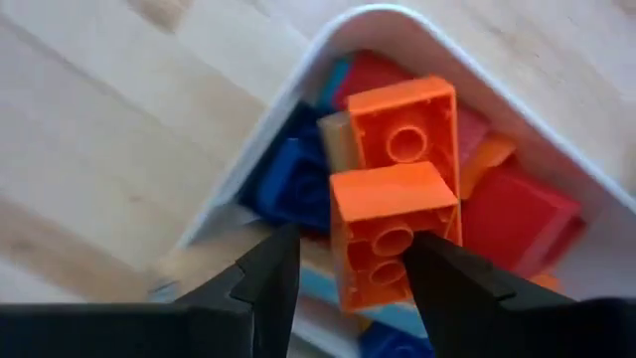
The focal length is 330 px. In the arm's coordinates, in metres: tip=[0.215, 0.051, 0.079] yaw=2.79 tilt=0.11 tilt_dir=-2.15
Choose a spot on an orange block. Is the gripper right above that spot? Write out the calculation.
Orange block: at (387, 234)
Spot straight below the gripper: (354, 236)
Offset right in the image ≈ 0.007 m
Offset up in the image ≈ 0.008 m
Image right, in the arm's axes = (cos(yaw), sin(yaw)) = (cos(2.79), sin(2.79)) = (-0.939, 0.344)
Image up, in the arm's axes = (-sin(yaw), cos(yaw)) = (-0.344, -0.939)
Move = offset right * image right + offset up * image up = 0.007 * (-0.939, 0.344) + 0.008 * (-0.344, -0.939) = (-0.009, -0.005) m
New position = tip + move = (0.215, 0.051) + (-0.009, -0.005) = (0.206, 0.046) m
Distance to move = sqrt((-0.009)^2 + (-0.005)^2) = 0.010 m
Lined up (within 0.02 m)? 0.010 < 0.02, so yes
